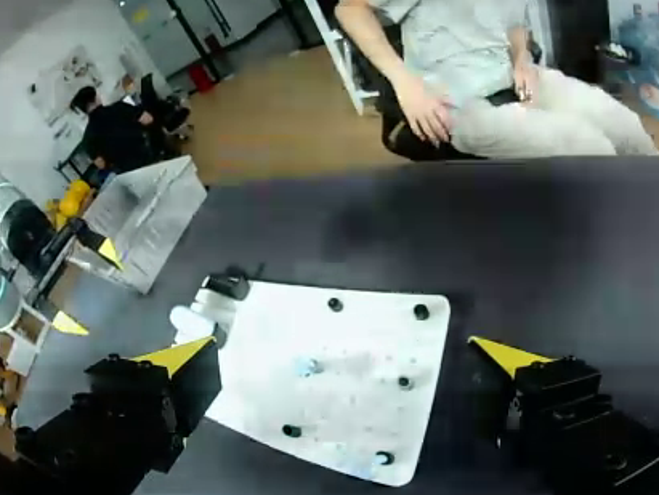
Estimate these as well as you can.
The surface at [246, 215] or the surface at [266, 173]: which one is farther away from the camera?

surface at [266, 173]

If I'm looking through this camera, how far away is the board at [339, 404]? I need it in millimeters.

253

From this vantage point, how far off is the surface at [233, 263]? I need it in millimeters.

428

Report the depth value at the box at [154, 209]. I need it in millimeters.

473

What is the depth value of the surface at [305, 74]? I need it in millimeters.

2891

